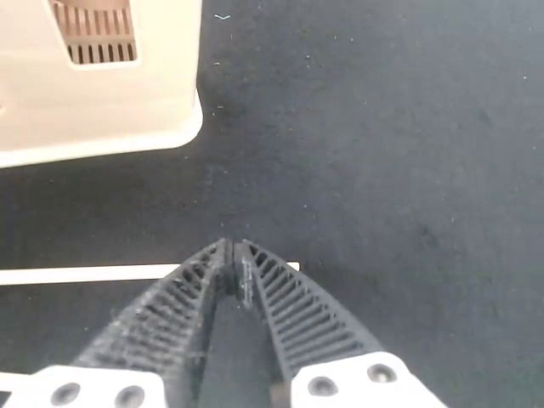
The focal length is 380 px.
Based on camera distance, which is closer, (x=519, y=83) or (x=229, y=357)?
(x=229, y=357)

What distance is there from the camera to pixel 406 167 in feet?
0.691

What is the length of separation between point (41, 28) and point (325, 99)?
14.4cm

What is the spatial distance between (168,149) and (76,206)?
49 millimetres

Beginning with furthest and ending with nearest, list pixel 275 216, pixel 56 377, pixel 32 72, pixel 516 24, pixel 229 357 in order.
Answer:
pixel 516 24 → pixel 275 216 → pixel 229 357 → pixel 32 72 → pixel 56 377

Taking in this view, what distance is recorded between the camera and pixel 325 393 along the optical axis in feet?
0.250

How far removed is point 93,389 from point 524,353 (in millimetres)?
192

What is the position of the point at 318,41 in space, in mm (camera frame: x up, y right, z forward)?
(96, 31, 237)

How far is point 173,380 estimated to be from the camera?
0.077 meters

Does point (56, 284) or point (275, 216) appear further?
point (275, 216)

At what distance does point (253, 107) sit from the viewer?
209mm

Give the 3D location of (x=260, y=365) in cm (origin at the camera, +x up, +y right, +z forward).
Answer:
(-6.8, -0.3, 15.7)

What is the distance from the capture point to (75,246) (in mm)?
164

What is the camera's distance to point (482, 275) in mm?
193

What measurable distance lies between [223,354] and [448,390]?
9.8 cm

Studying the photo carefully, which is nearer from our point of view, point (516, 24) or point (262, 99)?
point (262, 99)

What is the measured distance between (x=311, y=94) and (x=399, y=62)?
67 millimetres

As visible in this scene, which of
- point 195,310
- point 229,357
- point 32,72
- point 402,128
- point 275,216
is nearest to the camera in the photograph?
point 195,310

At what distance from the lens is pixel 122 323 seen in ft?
0.294

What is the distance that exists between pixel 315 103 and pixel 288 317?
0.149 metres

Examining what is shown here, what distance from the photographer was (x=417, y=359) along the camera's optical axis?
169 millimetres

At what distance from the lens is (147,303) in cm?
9.6

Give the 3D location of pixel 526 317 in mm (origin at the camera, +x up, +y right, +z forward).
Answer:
(-58, 126, 188)
